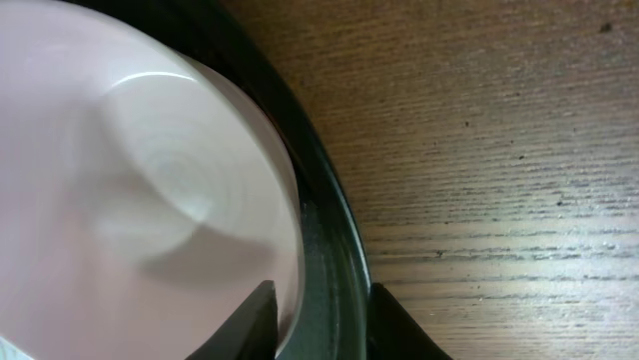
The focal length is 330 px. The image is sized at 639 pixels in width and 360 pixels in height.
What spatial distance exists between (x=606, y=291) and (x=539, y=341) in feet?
0.109

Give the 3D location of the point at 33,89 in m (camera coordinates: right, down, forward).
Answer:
(-0.092, -0.029, 0.104)

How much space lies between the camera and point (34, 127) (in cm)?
11.2

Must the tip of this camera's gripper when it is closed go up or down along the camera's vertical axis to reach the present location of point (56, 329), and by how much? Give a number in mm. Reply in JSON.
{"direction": "down", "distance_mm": 19}

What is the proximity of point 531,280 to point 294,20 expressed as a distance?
0.133 m

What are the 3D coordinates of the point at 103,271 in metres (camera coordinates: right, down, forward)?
(-0.087, 0.038, 0.130)

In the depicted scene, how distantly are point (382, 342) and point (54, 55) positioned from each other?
12.2 centimetres

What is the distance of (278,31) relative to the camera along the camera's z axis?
0.362 feet

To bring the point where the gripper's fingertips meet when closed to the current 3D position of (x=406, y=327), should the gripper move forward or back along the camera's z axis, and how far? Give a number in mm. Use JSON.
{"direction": "back", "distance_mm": 28}

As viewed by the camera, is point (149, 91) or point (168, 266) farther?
point (168, 266)

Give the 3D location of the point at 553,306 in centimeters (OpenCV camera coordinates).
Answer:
(9.6, 5.2, 13.0)

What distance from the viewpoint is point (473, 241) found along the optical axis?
0.126 meters

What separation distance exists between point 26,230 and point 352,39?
0.135 metres

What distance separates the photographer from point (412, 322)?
0.069 m

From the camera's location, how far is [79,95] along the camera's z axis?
0.367ft

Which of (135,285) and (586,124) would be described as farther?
(135,285)

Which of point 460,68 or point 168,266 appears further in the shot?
point 168,266

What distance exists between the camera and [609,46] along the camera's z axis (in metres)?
0.098

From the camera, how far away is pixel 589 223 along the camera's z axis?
0.116 metres

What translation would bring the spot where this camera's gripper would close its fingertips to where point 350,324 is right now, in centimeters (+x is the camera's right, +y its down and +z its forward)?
(1.5, 2.7, 4.2)

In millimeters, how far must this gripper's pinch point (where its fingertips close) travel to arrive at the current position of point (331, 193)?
39

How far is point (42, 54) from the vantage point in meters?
0.095

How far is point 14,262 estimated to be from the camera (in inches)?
4.66

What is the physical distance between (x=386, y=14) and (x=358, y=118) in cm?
3.4

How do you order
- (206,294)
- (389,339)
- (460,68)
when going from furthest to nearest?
(206,294) > (460,68) > (389,339)

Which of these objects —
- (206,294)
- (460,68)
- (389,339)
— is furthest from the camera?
(206,294)

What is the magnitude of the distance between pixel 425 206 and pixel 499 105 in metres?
0.043
